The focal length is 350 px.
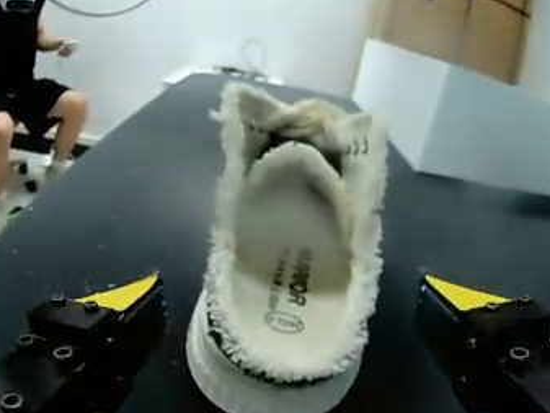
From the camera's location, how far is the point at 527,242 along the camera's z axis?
0.956ft

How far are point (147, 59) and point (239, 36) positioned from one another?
47.1cm

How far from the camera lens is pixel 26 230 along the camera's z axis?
18.6 centimetres

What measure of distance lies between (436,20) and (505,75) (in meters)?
0.474

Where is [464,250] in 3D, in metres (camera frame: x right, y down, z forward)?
(0.162, 0.042, 0.265)

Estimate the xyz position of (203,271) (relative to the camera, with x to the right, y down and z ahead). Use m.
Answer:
(-0.042, 0.039, 0.199)

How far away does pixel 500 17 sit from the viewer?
46.87 inches

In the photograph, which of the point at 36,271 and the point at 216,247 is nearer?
the point at 216,247

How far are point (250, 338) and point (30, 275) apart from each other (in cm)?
13.9

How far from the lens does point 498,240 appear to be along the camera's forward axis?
28.7 cm

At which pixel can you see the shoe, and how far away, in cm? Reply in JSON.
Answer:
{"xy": [286, 248], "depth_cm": 19.4}

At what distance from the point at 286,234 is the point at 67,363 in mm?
145

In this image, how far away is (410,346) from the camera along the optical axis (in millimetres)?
171

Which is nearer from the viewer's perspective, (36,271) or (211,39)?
(36,271)

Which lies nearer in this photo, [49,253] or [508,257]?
[49,253]

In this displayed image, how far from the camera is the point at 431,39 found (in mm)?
1267

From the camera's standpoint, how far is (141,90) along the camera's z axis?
1.571 metres

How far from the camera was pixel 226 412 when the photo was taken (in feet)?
0.414
